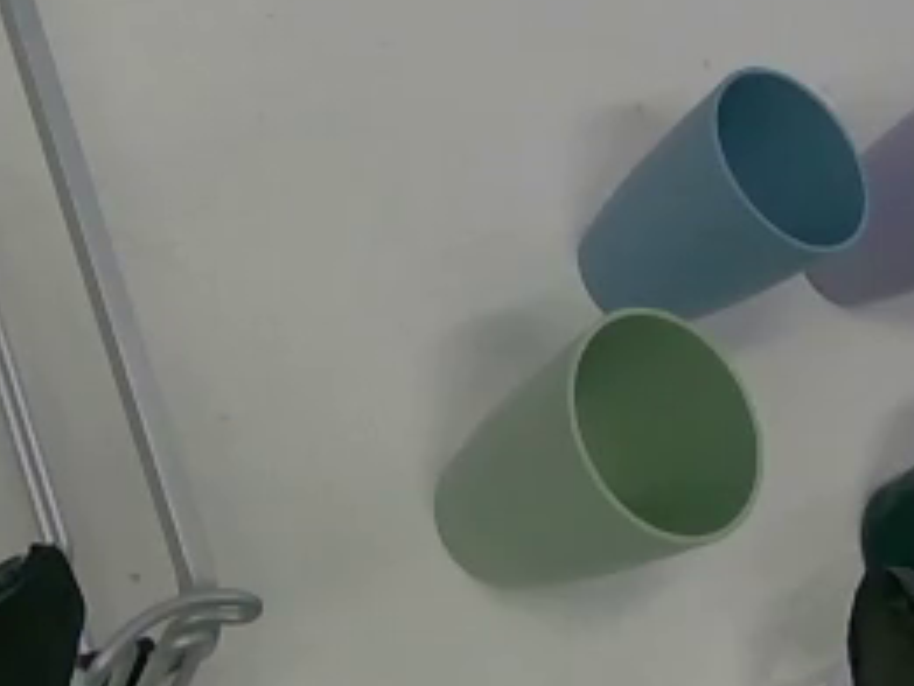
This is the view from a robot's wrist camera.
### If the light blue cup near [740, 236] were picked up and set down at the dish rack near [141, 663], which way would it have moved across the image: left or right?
left

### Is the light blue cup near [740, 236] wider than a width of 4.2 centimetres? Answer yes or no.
yes

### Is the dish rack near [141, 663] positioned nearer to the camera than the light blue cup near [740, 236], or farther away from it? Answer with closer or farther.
closer

